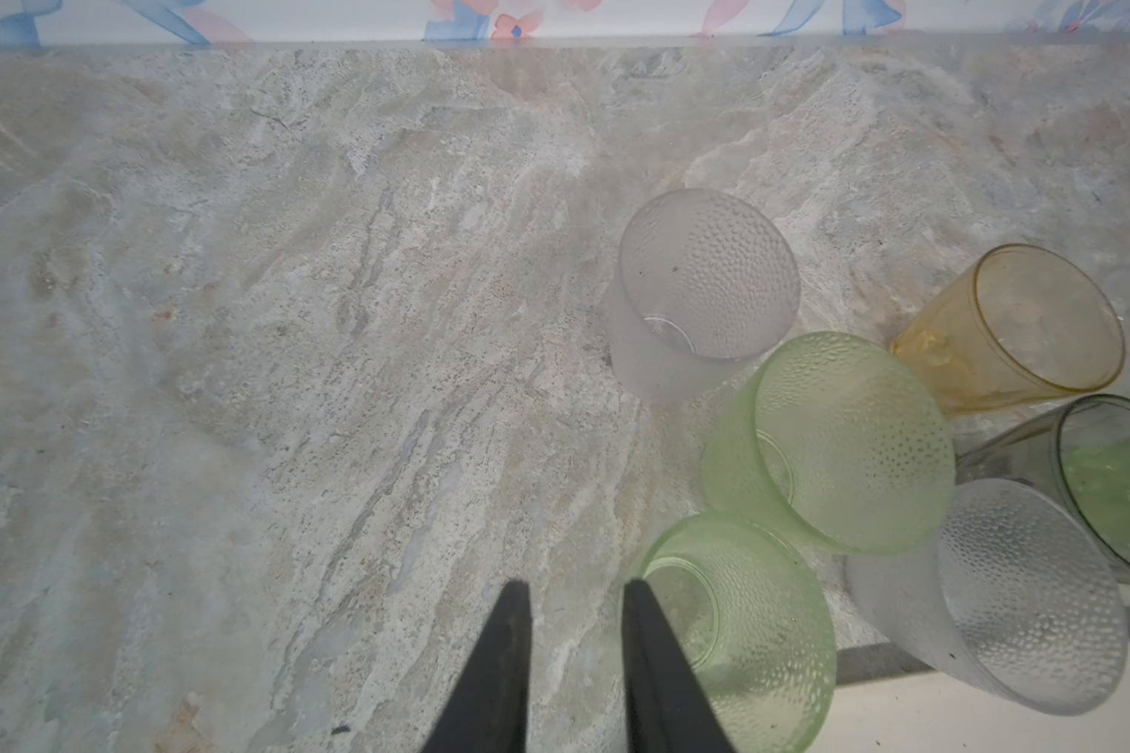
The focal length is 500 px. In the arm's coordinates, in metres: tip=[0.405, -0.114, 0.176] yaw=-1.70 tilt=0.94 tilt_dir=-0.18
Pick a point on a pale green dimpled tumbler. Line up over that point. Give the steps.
Pale green dimpled tumbler: at (763, 637)
Where the gripper would land: (551, 599)
Error right in the image: about 0.088 m
Error up in the image: about -0.014 m
Image right, in the arm's axes = (cos(yaw), sin(yaw)) = (cos(-1.70), sin(-1.70)) = (-0.129, -0.992)
Image up, in the arm's axes = (-sin(yaw), cos(yaw)) = (0.992, -0.129)
Move = error right * image right + error up * image up = 0.088 * (-0.129, -0.992) + (-0.014) * (0.992, -0.129) = (-0.025, -0.085) m
Goal = tip + move = (0.405, -0.114) + (-0.025, -0.085) = (0.380, -0.199) m
Distance to move = sqrt((-0.025)^2 + (-0.085)^2) = 0.089 m
Already lined up (within 0.02 m)? 0.089 >= 0.02, so no
